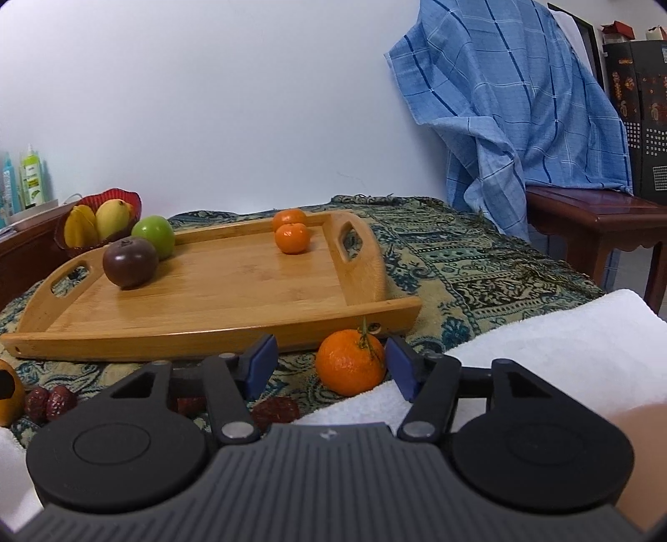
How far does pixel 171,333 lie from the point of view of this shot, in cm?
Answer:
Roughly 17.8 centimetres
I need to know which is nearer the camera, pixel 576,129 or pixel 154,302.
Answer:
Pixel 154,302
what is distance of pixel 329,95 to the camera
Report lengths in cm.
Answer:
Roughly 69.2 centimetres
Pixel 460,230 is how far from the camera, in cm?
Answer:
Roughly 41.8 centimetres
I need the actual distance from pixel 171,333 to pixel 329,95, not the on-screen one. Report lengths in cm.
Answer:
Roughly 70.0 centimetres
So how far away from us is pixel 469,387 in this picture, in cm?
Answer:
Roughly 8.2 centimetres
